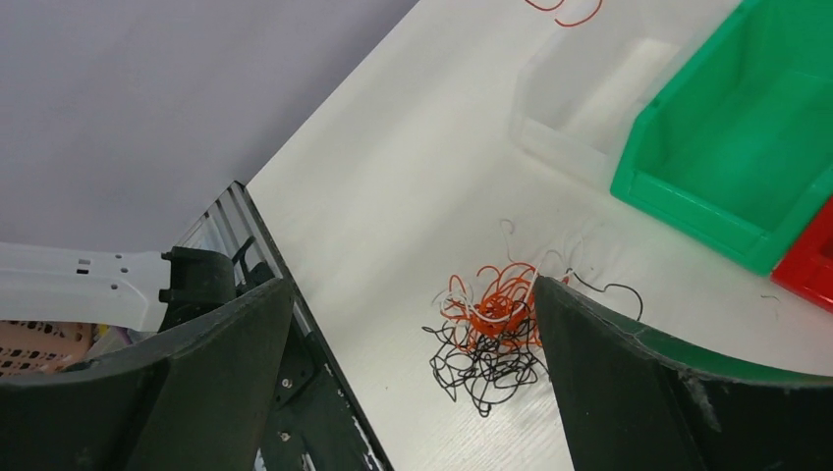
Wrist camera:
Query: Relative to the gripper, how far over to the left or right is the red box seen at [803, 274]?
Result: Maybe 9.3 inches right.
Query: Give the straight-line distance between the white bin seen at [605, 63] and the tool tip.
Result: It's 15.9 inches.
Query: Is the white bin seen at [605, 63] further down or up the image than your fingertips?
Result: The white bin seen at [605, 63] is further up in the image.
